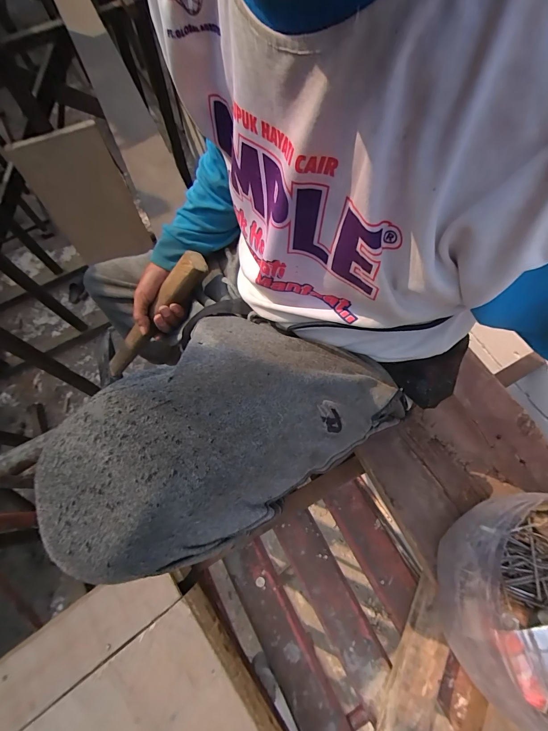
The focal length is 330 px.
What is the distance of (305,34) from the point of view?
149 mm

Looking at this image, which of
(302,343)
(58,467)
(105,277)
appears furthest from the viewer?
(105,277)

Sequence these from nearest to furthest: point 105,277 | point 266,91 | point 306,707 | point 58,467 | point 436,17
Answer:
point 436,17 → point 58,467 → point 266,91 → point 306,707 → point 105,277

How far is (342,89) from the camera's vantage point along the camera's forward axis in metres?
0.158

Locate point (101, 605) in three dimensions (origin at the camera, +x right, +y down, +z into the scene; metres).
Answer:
(-0.212, 0.296, 0.402)

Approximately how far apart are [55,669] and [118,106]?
120.1 centimetres

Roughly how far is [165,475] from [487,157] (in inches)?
8.68

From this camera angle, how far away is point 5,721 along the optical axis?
1.203ft

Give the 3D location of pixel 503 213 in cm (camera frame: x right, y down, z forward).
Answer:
(11.3, -7.5, 16.1)

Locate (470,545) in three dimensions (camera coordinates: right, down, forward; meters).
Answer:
(0.234, 0.214, 0.389)

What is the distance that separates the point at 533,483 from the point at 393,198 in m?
0.557

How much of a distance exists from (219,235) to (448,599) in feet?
1.863

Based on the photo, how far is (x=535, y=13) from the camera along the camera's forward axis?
4.58 inches

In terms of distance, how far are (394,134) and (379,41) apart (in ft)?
0.120

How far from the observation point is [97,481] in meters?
0.159

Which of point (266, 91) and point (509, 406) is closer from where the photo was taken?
point (266, 91)

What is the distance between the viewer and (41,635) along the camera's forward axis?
39.7 centimetres

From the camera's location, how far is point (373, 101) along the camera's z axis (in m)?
0.154

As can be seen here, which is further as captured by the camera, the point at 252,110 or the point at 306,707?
the point at 306,707

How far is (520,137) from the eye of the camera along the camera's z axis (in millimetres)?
143

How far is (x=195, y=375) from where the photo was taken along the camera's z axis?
0.232 metres

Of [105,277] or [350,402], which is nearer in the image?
[350,402]

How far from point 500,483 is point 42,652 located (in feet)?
2.202
